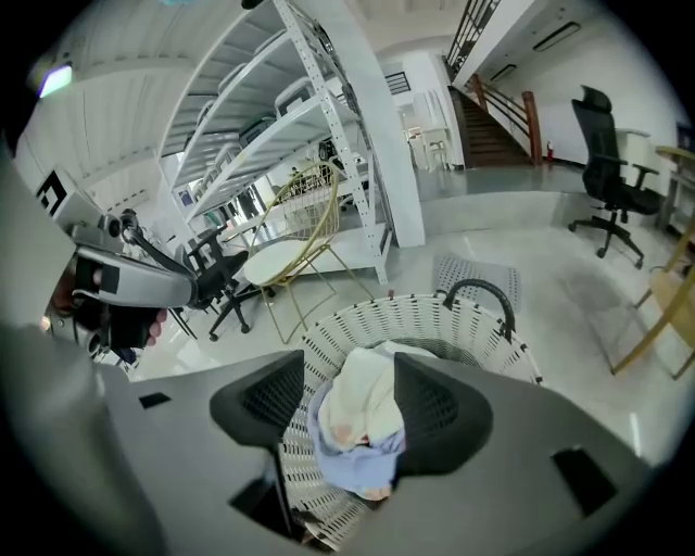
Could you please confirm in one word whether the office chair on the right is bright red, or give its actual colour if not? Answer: Black
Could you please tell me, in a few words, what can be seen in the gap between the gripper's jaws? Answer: Light-coloured, crumpled cloth
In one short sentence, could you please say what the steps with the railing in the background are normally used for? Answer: They are used for walking up or down between floor levels.
Give me the range from the camera to the point at 308,308. Answer: approx. 1.042m
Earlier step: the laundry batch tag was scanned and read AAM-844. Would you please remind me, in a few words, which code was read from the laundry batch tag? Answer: Batch tag AAM-844
Is the point at 498,294 nearer the camera than the basket at 325,349, or is it the reverse? Answer: the point at 498,294
